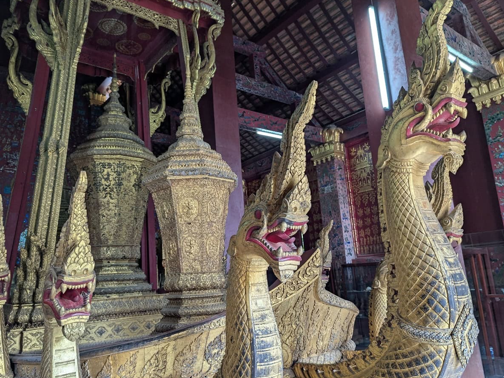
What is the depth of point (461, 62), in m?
4.242
